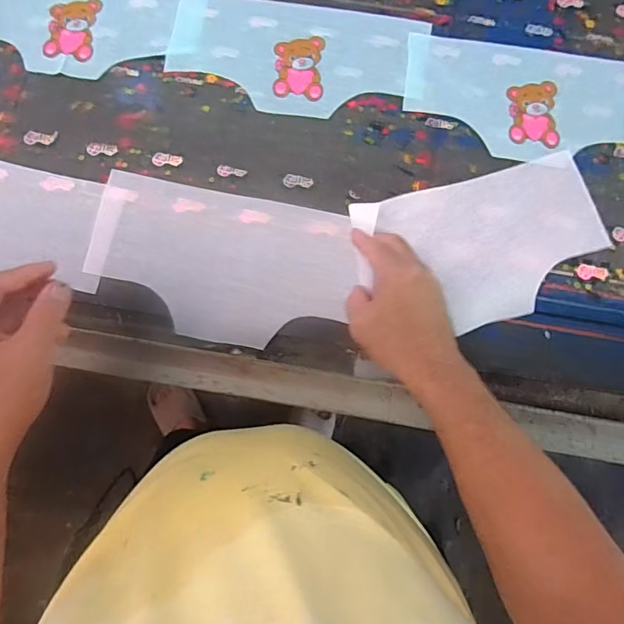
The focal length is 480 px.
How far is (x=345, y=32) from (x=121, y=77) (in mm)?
281

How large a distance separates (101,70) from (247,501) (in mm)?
515

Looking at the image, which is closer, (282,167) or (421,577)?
(421,577)

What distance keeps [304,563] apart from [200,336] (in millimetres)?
279

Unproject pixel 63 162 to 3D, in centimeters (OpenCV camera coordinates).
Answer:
(-28.6, -17.3, 53.6)

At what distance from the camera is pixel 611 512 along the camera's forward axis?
1.58 m

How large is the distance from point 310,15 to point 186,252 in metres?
0.34

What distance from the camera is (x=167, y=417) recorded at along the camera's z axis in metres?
1.41

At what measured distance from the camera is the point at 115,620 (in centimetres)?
29.1

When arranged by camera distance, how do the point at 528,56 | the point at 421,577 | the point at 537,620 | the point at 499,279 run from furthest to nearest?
the point at 528,56, the point at 499,279, the point at 537,620, the point at 421,577

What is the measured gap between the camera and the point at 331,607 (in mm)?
279

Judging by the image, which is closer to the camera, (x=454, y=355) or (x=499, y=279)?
(x=454, y=355)

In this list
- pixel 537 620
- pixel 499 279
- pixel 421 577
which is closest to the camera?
pixel 421 577

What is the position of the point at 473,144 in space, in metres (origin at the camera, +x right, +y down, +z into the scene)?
(0.192, -0.200, 0.556)

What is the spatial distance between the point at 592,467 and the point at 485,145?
1.40 meters

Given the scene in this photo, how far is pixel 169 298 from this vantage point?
1.734ft

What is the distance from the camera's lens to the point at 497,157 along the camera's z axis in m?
0.56

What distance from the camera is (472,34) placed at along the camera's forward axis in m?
0.58

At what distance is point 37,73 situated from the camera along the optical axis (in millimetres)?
552

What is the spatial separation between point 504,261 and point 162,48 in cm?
47.8

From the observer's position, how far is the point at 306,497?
1.199 feet

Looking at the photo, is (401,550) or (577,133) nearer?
(401,550)

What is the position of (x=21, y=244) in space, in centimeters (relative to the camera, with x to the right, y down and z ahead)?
(-32.4, -7.6, 52.9)
